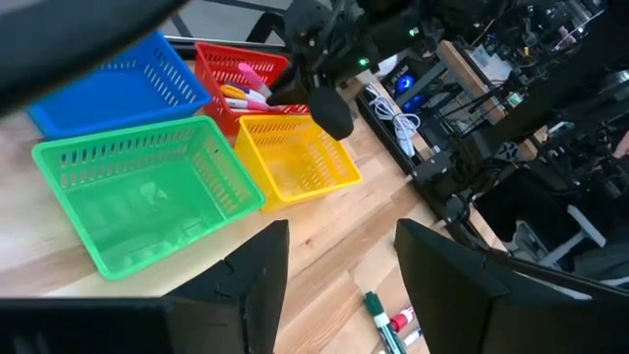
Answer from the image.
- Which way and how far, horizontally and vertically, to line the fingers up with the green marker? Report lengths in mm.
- About 72 millimeters to the right and 247 millimeters down.
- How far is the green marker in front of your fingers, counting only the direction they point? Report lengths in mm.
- I'd say 197 millimeters.
